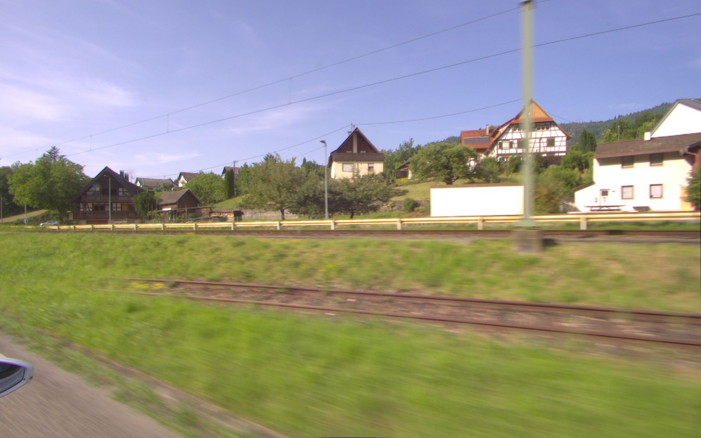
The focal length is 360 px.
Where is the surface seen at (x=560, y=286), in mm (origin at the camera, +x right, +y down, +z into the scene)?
(4191, 1165, 7178)

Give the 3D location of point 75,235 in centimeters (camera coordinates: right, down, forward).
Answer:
(-1247, 43, 1621)

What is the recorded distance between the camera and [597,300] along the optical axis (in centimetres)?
648

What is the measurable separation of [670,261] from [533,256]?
2.39m

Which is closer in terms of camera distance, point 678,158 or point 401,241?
point 401,241

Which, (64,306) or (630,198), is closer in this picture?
(64,306)

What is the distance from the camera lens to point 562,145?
189 ft

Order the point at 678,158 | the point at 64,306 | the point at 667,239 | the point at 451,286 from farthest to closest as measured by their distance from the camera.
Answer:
the point at 678,158 > the point at 667,239 > the point at 451,286 > the point at 64,306

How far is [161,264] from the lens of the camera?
11.5 metres

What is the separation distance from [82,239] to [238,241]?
337 inches

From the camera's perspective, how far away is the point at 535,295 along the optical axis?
6.80 m

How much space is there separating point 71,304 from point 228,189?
6856 cm

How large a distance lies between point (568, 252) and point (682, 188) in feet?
105

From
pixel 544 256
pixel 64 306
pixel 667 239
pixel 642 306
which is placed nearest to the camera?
pixel 64 306

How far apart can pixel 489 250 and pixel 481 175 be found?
35536 mm

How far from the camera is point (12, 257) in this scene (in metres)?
13.2

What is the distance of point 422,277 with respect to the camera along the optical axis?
8.09m

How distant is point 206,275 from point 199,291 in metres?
1.83

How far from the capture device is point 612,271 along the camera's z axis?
23.8 ft

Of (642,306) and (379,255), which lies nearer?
(642,306)

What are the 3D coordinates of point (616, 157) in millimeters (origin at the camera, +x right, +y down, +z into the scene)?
(24420, -6004, 33016)

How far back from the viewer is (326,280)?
8.86 meters

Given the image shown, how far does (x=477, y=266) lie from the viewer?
8246 millimetres
